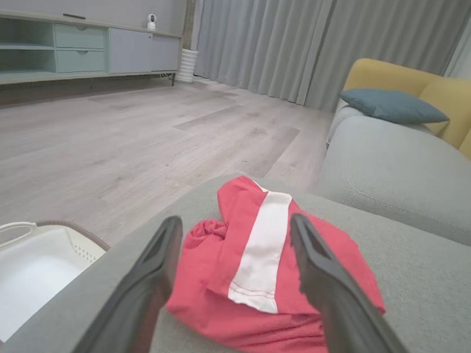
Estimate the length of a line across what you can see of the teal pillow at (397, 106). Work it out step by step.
Real size ≈ 63.0 cm
Endpoints: (339, 95), (447, 117)
Apparent size = √((447 - 339)² + (117 - 95)²) = 110 px
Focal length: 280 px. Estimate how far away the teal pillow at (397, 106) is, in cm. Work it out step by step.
Depth = focal length × real size / apparent size = 280 × 63.0 / 110 = 160.4 cm
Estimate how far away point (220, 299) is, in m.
0.226
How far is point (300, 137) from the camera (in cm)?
218.1
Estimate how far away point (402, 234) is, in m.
0.417
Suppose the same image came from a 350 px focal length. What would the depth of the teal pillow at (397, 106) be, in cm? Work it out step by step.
Depth = focal length × real size / apparent size = 350 × 63.0 / 110 = 200.5 cm
